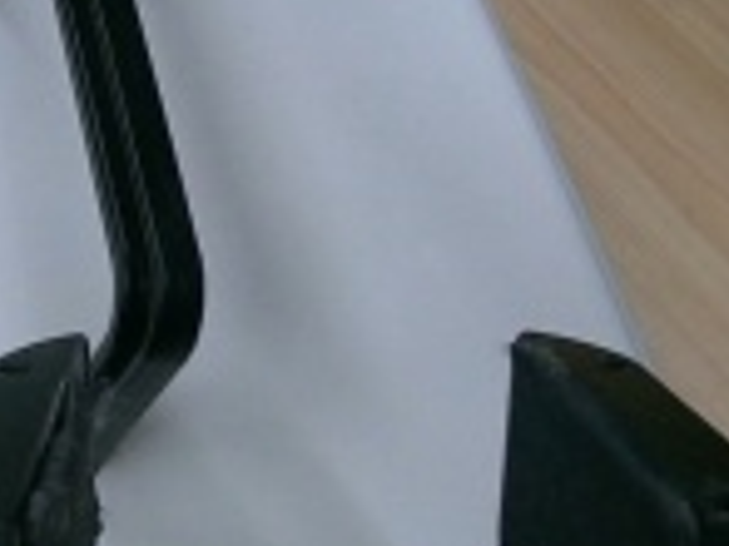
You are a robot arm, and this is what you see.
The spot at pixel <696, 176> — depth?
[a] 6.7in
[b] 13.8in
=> [b]
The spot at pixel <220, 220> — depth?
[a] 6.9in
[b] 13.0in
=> [a]
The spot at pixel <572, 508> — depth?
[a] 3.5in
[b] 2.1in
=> [a]
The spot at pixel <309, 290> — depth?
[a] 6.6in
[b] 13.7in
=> [a]
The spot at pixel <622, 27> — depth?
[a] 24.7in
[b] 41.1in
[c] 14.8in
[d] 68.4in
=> [c]
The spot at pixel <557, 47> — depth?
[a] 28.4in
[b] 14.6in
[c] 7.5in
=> [b]
